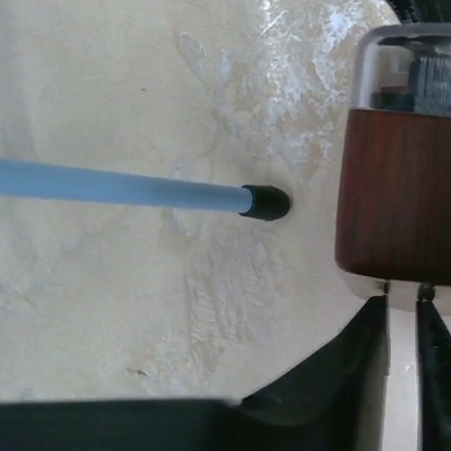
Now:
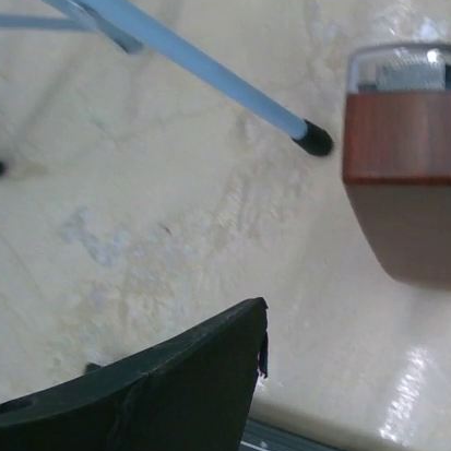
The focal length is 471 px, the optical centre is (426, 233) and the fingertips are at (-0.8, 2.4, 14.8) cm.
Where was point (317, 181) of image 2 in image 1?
[288, 245]
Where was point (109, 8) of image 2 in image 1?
out of view
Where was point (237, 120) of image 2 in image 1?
[162, 214]
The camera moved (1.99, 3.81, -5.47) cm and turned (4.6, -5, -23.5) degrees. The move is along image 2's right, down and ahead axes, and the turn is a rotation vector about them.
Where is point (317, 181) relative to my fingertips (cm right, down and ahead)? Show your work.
In image 1: (288, 245)
Lens distortion: small
Without the rotation = (288, 245) rotated by (-4.6, 5, 23.5) degrees = (329, 234)
Shift in y = 234 − 181 = 53 px
Pixels from centre = 234 − 233 = 1 px
Depth = (focal length × move down − pixels from centre × move ahead) / shift = (471 × 3.81 − 1 × (-5.47)) / 53 = (1794.51 − (-5.47)) / 53 = 1799.98 / 53 = 34.0 cm
Right of the camera = (x − centre x) × depth / focal length = (317 − 426) × 34.0 / 471 = -7.9 cm
Down from the camera = (y − centre y) × depth / focal length = (181 − 233) × 34.0 / 471 = -3.8 cm
Offset = (right, down, depth) − fingertips = (-7.9, -3.8, 34.0) − (-0.8, 2.4, 14.8) = (-7.1, -6.2, 19.2) cm
Would the fingertips close on that exact spot? no
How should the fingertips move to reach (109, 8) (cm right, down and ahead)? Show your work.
In image 1: out of view, so can't triangulate
Depth by eye ≈ 21.1 cm
Right of the camera ≈ -14.4 cm
Down from the camera ≈ -10.2 cm
Offset = (right, down, depth) − fingertips = (-14.4, -10.2, 21.1) − (-0.8, 2.4, 14.8) = (-13.6, -12.6, 6.3) cm
Would the fingertips close on that exact spot? no
